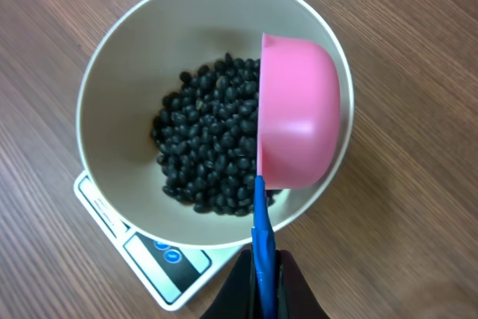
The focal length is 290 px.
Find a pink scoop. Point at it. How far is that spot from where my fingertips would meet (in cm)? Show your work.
Where the fingertips would meet: pixel (266, 264), depth ≈ 9.5 cm
Pink scoop: pixel (300, 100), depth ≈ 12.2 cm
Forward = object depth − fingertip depth = 12.2 − 9.5 = 2.7 cm
Right of the fingertips ≈ 1.4 cm
Down from the fingertips ≈ -6.0 cm
Straight-line distance = √(forward² + right² + down²) = √(2.7² + 1.4² + (-6.0)²) = 6.7 cm
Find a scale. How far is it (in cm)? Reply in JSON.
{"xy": [174, 270], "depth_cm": 23.8}
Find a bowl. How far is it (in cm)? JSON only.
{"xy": [173, 35], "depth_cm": 20.7}
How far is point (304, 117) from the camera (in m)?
0.121
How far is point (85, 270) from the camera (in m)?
0.268
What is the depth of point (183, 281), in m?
0.236
